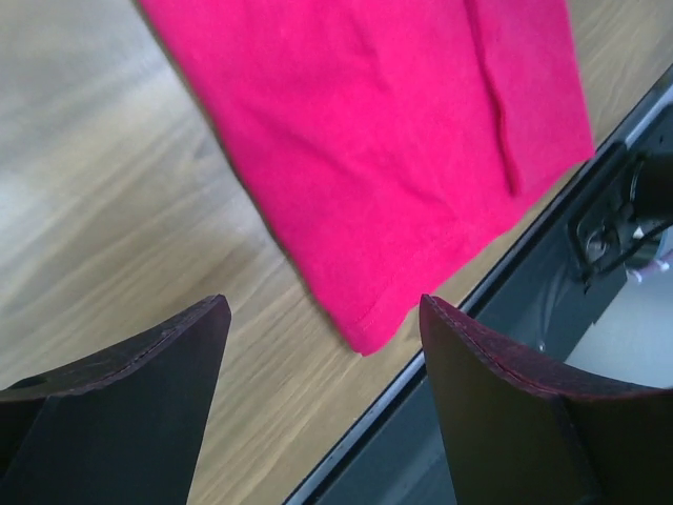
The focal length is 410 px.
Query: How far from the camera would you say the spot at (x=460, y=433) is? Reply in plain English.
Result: The camera sees the spot at (x=460, y=433) at a depth of 110 mm.
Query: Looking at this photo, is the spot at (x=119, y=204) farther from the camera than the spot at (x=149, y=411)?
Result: Yes.
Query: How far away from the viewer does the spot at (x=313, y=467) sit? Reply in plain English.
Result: The range from the camera to the spot at (x=313, y=467) is 252 mm.
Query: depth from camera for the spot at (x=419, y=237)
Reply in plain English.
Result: The camera's distance to the spot at (x=419, y=237) comes out to 255 mm.
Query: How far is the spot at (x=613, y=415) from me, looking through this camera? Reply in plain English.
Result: From the viewpoint of this photo, the spot at (x=613, y=415) is 48 mm away.
